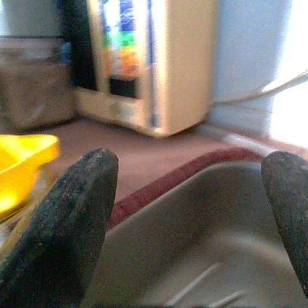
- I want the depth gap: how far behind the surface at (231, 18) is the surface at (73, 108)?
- 68 mm
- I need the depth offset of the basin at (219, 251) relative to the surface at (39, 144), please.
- 109 mm
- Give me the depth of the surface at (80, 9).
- 391 mm
